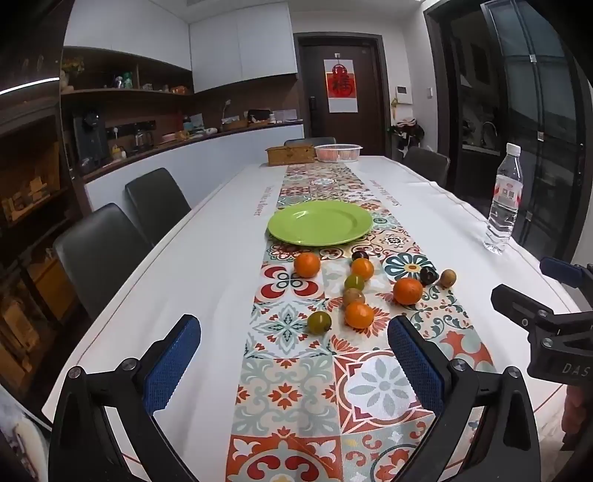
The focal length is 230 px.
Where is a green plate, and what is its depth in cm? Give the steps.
Position in the image: (311, 223)
Edges: (268, 224), (372, 222)
Apparent span = sqrt((372 - 268)^2 + (224 - 222)^2) = 104 px
True span ≈ 21.2 cm
Distance from the camera = focal length * true span / apparent span = 230 * 21.2 / 104 = 46.9 cm
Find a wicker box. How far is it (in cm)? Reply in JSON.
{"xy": [297, 154], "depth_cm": 112.8}
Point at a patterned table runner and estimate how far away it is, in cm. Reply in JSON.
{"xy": [328, 407], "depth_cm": 17.2}
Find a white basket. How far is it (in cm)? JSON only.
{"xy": [330, 153], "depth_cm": 109.8}
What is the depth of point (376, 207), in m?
0.547
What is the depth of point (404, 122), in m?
1.859
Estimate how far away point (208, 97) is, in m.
1.879
